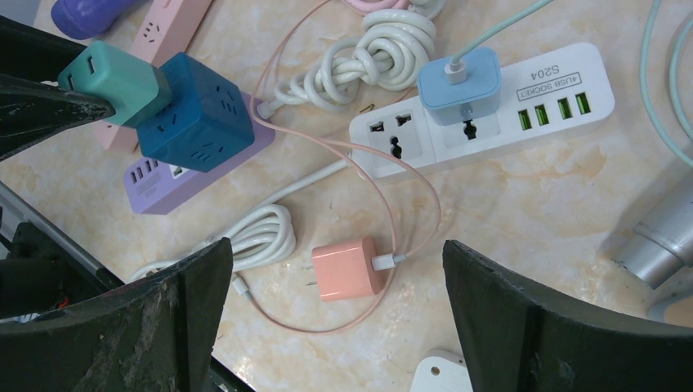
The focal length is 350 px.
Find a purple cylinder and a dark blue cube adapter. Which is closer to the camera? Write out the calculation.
Purple cylinder: at (82, 16), depth ≈ 38.1 cm
Dark blue cube adapter: at (198, 132), depth ≈ 24.4 cm
Compare the depths: 24.4 < 38.1
Closer: dark blue cube adapter
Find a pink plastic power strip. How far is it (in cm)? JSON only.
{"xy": [162, 44], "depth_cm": 34.1}
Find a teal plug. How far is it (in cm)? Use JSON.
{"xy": [107, 73], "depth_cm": 19.0}
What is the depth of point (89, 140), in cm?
42.0
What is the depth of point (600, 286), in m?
0.218
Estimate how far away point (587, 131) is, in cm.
22.1
